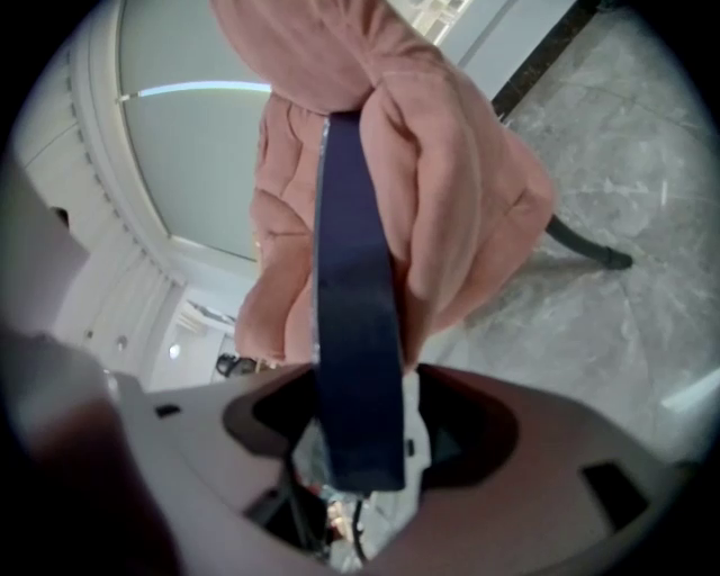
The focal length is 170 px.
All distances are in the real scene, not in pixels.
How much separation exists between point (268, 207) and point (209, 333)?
464.9 centimetres

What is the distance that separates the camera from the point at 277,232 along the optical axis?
54.4 cm

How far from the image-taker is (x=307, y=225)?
53.3 cm

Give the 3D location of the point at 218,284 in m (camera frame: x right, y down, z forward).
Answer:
(-2.030, -0.014, 1.949)

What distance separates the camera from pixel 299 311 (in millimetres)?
309

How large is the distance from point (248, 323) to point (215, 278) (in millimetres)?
2287

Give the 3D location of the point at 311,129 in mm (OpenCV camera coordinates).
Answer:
(-153, -446, 375)

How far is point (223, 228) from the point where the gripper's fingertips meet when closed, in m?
2.020

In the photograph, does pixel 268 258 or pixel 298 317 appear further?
pixel 268 258

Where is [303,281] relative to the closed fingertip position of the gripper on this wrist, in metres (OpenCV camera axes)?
(-0.144, -0.061, 0.300)

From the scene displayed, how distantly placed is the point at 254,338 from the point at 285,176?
539 millimetres

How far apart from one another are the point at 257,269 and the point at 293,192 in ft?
5.399

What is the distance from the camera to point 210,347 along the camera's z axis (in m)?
3.185

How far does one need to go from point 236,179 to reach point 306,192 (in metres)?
0.987

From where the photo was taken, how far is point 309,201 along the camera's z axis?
0.501 meters

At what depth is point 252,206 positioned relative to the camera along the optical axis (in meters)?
0.624

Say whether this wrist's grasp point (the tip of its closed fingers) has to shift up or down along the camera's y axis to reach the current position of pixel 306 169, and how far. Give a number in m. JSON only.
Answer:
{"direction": "up", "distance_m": 0.426}

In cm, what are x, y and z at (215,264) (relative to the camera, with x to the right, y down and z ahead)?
(-176.1, -23.8, 162.8)

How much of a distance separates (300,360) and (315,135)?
0.564 meters

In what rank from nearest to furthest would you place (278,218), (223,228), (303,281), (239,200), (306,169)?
1. (303,281)
2. (306,169)
3. (278,218)
4. (239,200)
5. (223,228)

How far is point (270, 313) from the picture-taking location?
332 millimetres

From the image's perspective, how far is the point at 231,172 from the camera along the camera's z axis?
901 mm

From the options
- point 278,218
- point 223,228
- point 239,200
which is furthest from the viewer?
point 223,228

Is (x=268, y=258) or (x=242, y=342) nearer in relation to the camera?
(x=242, y=342)

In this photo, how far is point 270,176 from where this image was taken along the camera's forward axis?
0.518 m

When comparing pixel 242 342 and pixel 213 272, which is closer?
pixel 242 342
